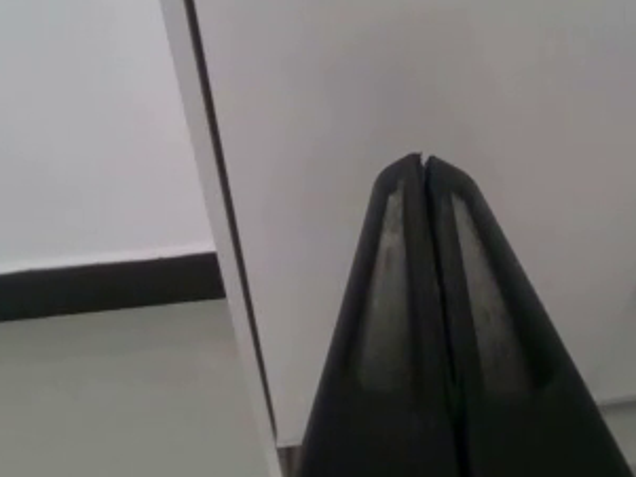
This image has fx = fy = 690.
What's the camera's distance to the spot at pixel (157, 41)? Answer: Approximately 62.1 cm.
Need depth of the spot at pixel (237, 100) from the camera. Answer: Approximately 30.3 cm.
Would you say the spot at pixel (246, 294) is behind the spot at pixel (227, 425), depth-wise, from the camera's view? Answer: No.
Report the point-to-point distance between the spot at pixel (246, 294) and the spot at pixel (227, 425). Answer: Approximately 39.6 cm.
From the camera, how far is the spot at pixel (148, 199)? Answer: Approximately 75.6 cm.
Quick one: depth of the spot at pixel (284, 77)? Answer: Approximately 29.9 cm.
The spot at pixel (212, 201) — depth? Answer: Approximately 33.8 cm.
How far would I have to move to get from the spot at pixel (148, 199) to the spot at pixel (284, 77) in a straight line? Answer: Approximately 48.7 cm.
